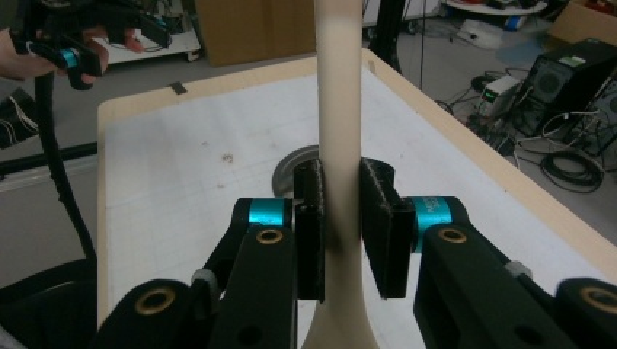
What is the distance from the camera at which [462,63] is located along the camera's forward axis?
2.076 m

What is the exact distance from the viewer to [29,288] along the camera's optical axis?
579 mm

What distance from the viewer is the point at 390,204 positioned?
0.076 m

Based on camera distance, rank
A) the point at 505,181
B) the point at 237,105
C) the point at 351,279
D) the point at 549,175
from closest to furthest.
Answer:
the point at 351,279
the point at 505,181
the point at 237,105
the point at 549,175

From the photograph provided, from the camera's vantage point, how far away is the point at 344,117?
96 millimetres

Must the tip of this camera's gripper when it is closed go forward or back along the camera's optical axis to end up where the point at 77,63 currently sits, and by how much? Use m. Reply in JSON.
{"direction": "forward", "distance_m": 0.180}

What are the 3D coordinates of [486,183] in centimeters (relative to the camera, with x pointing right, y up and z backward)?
(25.1, -1.4, -44.3)

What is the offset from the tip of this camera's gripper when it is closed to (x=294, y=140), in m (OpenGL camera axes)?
(-0.030, 0.060, -0.392)

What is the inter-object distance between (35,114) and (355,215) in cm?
188.3

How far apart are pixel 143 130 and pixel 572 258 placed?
0.623 m

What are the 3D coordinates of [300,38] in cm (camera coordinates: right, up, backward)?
(-5.0, 87.0, -202.6)

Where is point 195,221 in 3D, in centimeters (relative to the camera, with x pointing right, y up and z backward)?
(-14.1, -6.0, -39.5)

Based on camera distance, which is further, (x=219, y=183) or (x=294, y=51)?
(x=294, y=51)

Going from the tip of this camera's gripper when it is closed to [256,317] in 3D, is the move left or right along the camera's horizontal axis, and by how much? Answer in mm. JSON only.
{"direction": "left", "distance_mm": 17}

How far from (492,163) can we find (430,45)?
2.074 m

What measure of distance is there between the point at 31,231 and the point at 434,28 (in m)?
2.738

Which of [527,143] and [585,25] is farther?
[585,25]

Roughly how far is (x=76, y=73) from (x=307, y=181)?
16.19 inches

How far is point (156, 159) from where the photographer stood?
0.472m

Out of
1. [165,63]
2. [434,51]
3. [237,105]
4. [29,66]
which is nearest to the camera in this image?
[29,66]

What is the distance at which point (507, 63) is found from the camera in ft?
6.824

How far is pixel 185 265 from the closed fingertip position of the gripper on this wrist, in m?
0.299

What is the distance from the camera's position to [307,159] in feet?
1.551

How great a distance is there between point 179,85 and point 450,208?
2.177ft

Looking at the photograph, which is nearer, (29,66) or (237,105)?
(29,66)

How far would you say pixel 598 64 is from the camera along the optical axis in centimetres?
133.1

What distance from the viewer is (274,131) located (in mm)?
519
